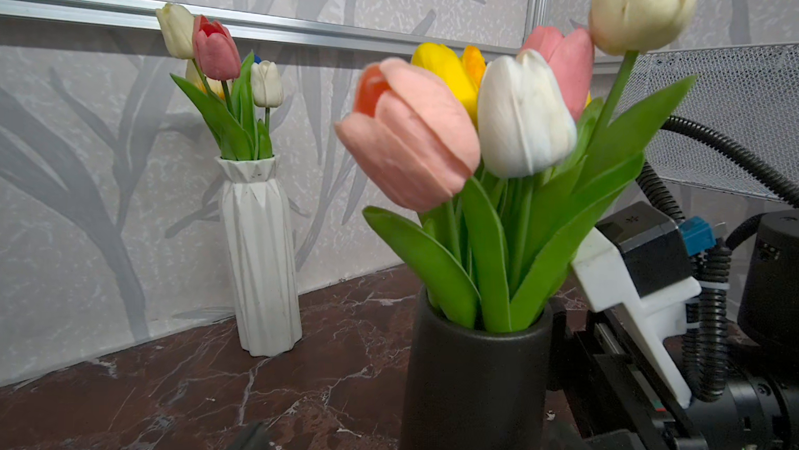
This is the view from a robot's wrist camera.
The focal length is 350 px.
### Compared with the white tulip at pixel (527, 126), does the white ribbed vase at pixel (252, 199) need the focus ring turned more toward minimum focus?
no

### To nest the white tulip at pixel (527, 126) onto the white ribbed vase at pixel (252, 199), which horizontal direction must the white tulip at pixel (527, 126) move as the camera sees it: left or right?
left

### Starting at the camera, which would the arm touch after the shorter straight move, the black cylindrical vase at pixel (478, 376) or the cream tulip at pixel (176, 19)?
the black cylindrical vase

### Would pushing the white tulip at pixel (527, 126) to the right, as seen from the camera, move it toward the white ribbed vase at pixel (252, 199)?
no

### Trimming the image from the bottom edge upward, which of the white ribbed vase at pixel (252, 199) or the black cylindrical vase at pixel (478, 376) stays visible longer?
the white ribbed vase

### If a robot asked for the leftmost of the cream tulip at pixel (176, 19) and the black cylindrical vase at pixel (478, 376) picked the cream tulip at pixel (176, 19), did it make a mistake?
no

